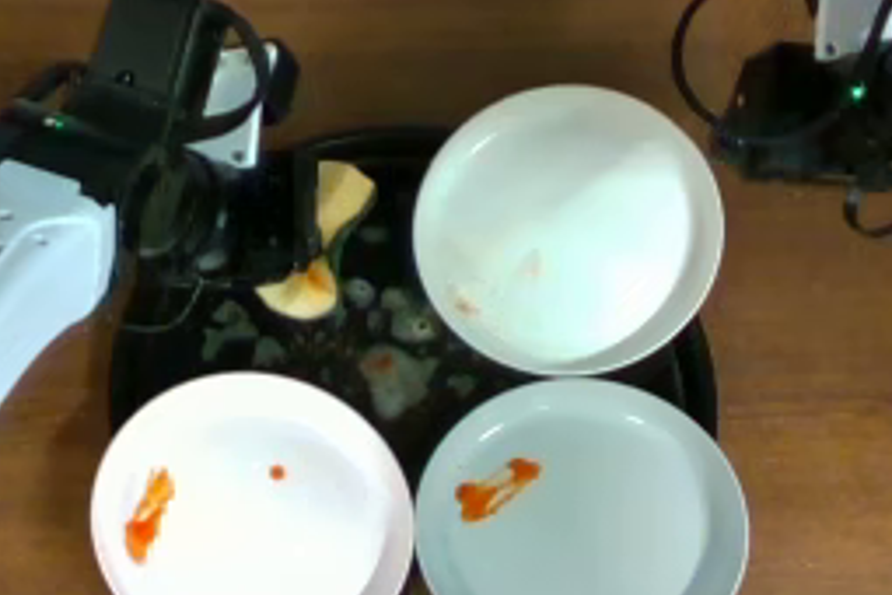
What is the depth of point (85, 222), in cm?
62.2
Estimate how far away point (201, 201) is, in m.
0.768
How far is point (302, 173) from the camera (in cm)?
80.9
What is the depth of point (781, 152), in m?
0.804
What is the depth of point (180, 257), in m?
0.784
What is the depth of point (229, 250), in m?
0.803
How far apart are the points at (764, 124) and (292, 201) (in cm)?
24.9
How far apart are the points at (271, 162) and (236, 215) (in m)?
0.036
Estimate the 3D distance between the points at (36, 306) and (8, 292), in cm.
2.3
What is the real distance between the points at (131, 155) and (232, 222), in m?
0.145
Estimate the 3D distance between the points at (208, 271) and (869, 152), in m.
0.335
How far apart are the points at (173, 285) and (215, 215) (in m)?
0.074
